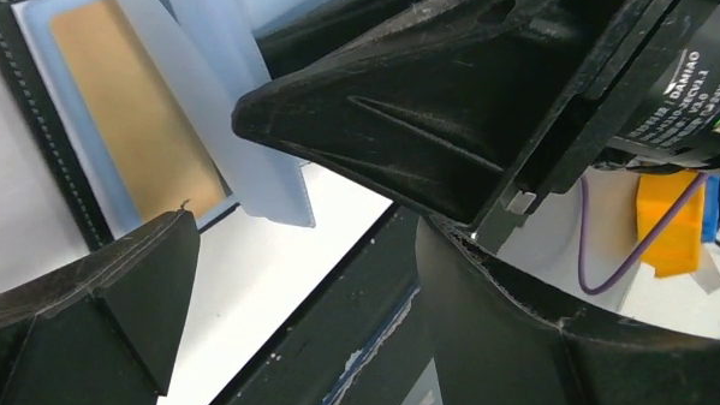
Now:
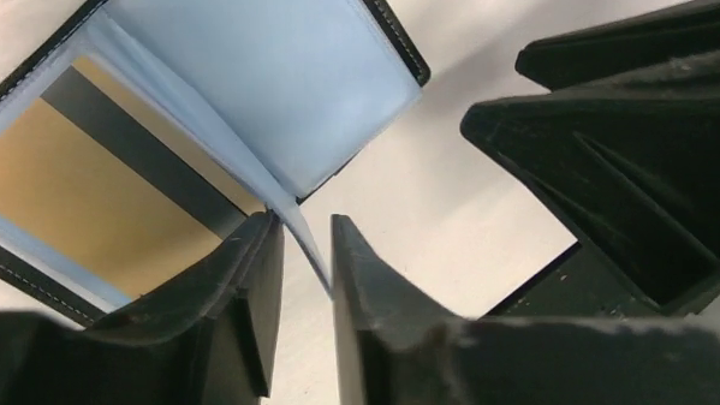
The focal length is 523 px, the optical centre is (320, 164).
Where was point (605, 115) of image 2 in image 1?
moved
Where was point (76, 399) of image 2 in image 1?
on the gripper
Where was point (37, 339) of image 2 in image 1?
on the gripper
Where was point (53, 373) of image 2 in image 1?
on the gripper
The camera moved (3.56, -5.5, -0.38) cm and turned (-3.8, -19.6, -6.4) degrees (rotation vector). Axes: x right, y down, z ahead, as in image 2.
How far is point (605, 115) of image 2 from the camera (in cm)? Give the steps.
In image 1: it moved, so can't triangulate
Estimated depth ≈ 14.1 cm
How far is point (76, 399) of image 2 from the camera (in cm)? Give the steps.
In image 1: it moves with the camera, so can't triangulate
Estimated depth ≈ 3.5 cm
